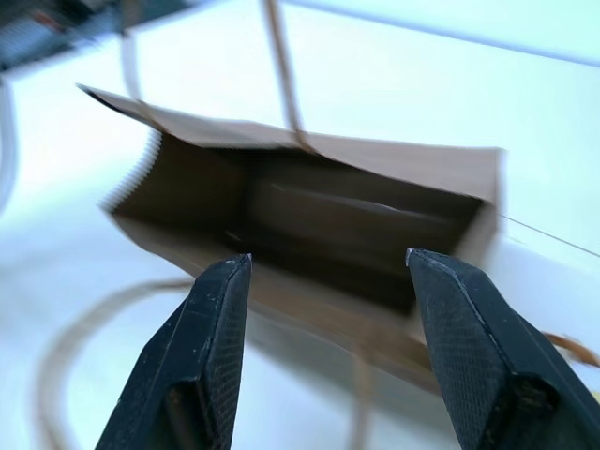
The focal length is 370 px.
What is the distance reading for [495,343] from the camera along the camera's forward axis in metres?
0.061

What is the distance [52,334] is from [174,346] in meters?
0.267

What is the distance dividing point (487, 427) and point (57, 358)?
11.19 inches

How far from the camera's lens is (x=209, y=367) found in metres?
0.061

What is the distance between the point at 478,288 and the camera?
2.86 inches

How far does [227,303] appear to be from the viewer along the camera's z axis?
74 millimetres

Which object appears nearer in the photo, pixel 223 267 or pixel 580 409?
pixel 580 409

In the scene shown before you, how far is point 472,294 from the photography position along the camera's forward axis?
2.78 inches

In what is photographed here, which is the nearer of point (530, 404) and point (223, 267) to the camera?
point (530, 404)

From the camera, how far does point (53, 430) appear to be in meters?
0.224

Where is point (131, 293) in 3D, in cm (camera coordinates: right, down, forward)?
(-12.4, 5.3, 28.0)

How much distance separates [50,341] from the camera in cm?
26.5

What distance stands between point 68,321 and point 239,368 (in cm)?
25.4

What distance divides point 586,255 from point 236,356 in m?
0.275

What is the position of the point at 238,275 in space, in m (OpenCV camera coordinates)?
(-0.013, 0.011, 0.083)

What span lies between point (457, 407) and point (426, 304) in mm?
24

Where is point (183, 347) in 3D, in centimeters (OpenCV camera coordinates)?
(-1.9, 2.1, 6.3)

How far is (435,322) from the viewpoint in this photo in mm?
82

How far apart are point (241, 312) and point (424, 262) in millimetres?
46

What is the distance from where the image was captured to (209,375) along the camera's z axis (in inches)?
2.40
